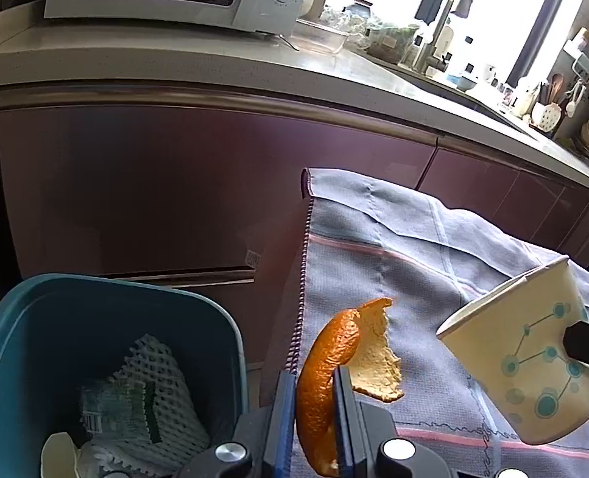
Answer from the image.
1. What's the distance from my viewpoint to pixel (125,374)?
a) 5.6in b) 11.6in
b)
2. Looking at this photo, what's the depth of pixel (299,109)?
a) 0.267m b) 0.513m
b)
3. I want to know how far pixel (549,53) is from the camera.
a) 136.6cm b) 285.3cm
a)
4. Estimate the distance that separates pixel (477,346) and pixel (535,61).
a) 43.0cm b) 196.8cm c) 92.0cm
b)
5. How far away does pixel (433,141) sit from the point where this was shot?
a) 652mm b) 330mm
a)
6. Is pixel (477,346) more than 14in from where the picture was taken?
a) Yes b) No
b)
